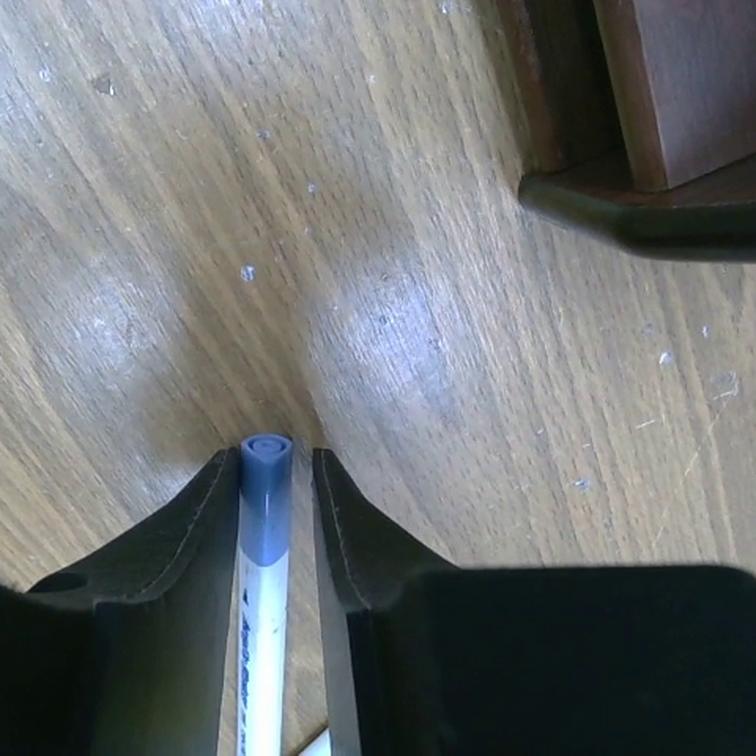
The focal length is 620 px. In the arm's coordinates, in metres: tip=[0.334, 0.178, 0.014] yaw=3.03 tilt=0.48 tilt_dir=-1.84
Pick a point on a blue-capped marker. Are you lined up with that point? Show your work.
Blue-capped marker: pixel (265, 511)
Going straight down, the gripper lands at: (273, 463)
Offset right in the picture ≈ -0.002 m
Offset up in the picture ≈ -0.006 m
Picture right, in the arm's axes = (cos(yaw), sin(yaw)) = (cos(3.03), sin(3.03)) = (-0.994, 0.111)
Picture up, in the arm's axes = (-sin(yaw), cos(yaw)) = (-0.111, -0.994)
Move = offset right * picture right + offset up * picture up = -0.002 * (-0.994, 0.111) + (-0.006) * (-0.111, -0.994) = (0.003, 0.006) m
Goal = tip + move = (0.334, 0.178) + (0.003, 0.006) = (0.337, 0.184) m
Distance to move = sqrt(0.003^2 + 0.006^2) = 0.007 m
Lined up (within 0.02 m)? 0.007 < 0.02, so yes
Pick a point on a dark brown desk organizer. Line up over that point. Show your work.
Dark brown desk organizer: pixel (660, 101)
Going straight down, the gripper lands at: (273, 463)
Offset right in the picture ≈ 0.054 m
Offset up in the picture ≈ 0.078 m
Picture right, in the arm's axes = (cos(yaw), sin(yaw)) = (cos(3.03), sin(3.03)) = (-0.994, 0.111)
Picture up, in the arm's axes = (-sin(yaw), cos(yaw)) = (-0.111, -0.994)
Move = offset right * picture right + offset up * picture up = 0.054 * (-0.994, 0.111) + 0.078 * (-0.111, -0.994) = (-0.062, -0.072) m
Goal = tip + move = (0.334, 0.178) + (-0.062, -0.072) = (0.272, 0.106) m
Distance to move = sqrt((-0.062)^2 + (-0.072)^2) = 0.095 m
Lined up to begin with (within 0.02 m)? 0.095 >= 0.02, so no
